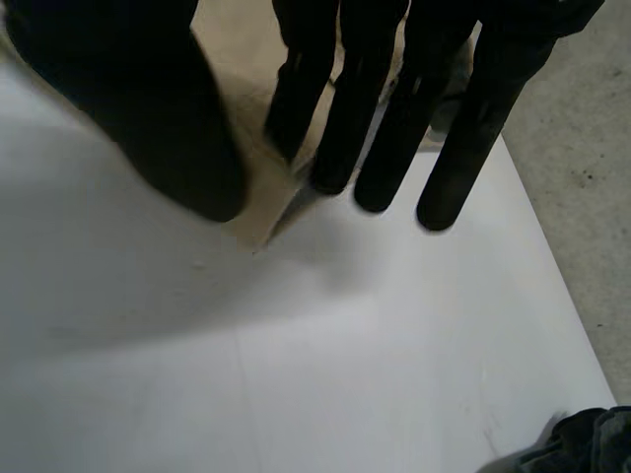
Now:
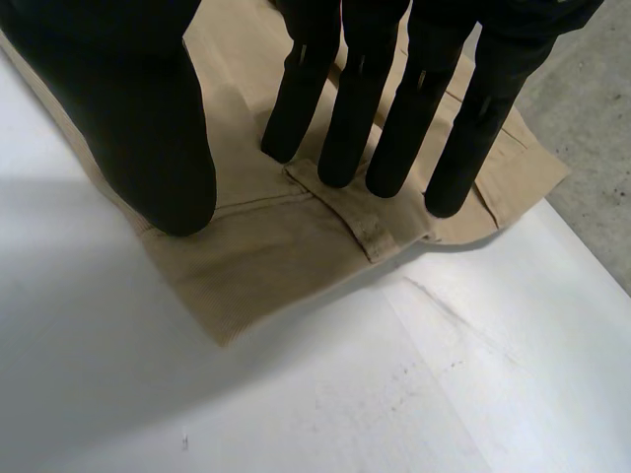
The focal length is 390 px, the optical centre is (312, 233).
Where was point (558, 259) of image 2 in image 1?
[484, 204]
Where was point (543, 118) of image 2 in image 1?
[538, 84]
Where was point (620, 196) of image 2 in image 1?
[587, 179]
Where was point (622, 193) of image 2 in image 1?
[590, 176]
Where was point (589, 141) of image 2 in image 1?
[575, 116]
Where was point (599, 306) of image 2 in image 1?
[510, 261]
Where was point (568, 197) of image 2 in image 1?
[538, 171]
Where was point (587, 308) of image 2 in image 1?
[488, 251]
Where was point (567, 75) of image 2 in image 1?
[576, 41]
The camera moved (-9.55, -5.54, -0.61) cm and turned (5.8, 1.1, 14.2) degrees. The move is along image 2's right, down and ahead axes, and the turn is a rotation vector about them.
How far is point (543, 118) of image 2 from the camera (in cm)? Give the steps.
In image 1: (538, 84)
Lens distortion: small
Corrected for the turn = (538, 84) rotated by (-5.8, -1.1, -14.2) degrees = (483, 82)
Disparity in x = 483 - 543 = -60 px
Pixels from centre = 483 - 312 = 171 px
Depth = (focal length * move right - pixels from centre * move ahead) / disparity = (390 * (-9.55) - 171 * (-0.61)) / (-60) = (-3724.5 - (-104.31)) / (-60) = -3620.19 / (-60) = 60.3 cm
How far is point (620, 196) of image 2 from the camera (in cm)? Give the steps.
In image 1: (587, 179)
Lens distortion: small
Corrected for the turn = (587, 179) rotated by (-5.8, -1.1, -14.2) degrees = (555, 156)
Disparity in x = 555 - 620 = -65 px
Pixels from centre = 555 - 312 = 243 px
Depth = (focal length * move right - pixels from centre * move ahead) / disparity = (390 * (-9.55) - 243 * (-0.61)) / (-65) = (-3724.5 - (-148.23)) / (-65) = -3576.27 / (-65) = 55.0 cm
